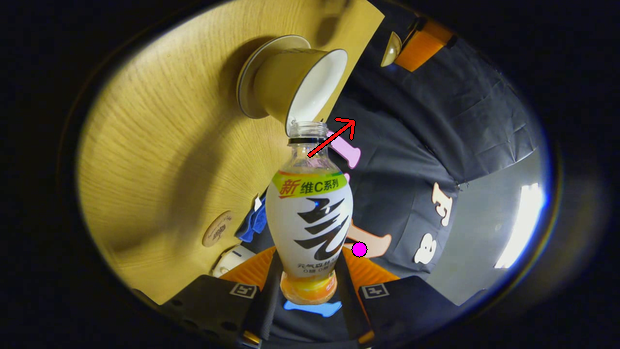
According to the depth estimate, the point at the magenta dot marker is seventy centimetres from the camera.
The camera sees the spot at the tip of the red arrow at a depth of seventy-nine centimetres.
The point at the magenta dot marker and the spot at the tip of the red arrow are seventy-eight centimetres apart.
